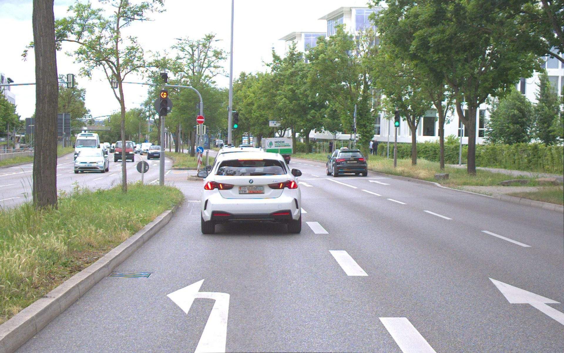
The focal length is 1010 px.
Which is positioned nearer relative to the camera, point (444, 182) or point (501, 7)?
point (501, 7)

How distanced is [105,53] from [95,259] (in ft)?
45.7

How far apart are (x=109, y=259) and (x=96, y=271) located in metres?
1.47

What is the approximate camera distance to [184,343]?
7932 mm

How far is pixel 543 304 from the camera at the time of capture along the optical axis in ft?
32.5

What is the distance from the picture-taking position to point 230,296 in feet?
34.1

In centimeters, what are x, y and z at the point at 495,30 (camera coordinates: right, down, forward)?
(664, -436, 3107)

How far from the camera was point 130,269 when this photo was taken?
12.8 metres

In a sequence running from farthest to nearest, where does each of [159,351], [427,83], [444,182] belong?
1. [427,83]
2. [444,182]
3. [159,351]

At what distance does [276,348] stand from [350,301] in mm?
2466

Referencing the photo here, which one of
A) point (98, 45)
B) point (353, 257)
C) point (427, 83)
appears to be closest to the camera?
point (353, 257)

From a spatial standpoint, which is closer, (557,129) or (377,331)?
(377,331)

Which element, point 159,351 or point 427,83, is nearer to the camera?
point 159,351

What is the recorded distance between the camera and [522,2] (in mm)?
30153

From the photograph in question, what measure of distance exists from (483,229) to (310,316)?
1024cm

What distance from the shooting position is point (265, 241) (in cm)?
1668

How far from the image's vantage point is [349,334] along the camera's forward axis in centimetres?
829

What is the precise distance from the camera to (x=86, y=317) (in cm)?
914

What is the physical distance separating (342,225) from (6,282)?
37.7 feet

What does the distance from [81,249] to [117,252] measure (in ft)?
1.60

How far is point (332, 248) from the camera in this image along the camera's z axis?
15.6 meters

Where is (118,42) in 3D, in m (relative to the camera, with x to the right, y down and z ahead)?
(-4.04, -3.22, 25.12)

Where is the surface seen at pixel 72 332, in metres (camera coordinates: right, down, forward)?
(-1.74, 1.33, 8.46)
